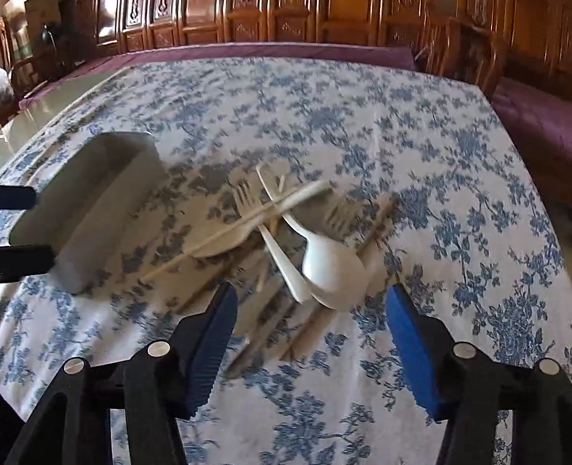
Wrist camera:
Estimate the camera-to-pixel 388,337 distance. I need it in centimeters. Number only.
22.2
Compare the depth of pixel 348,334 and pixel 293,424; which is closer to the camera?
pixel 293,424
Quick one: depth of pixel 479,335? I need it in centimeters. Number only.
21.1
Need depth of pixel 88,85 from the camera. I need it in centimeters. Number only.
71.3
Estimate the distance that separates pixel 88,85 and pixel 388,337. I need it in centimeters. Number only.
99.3
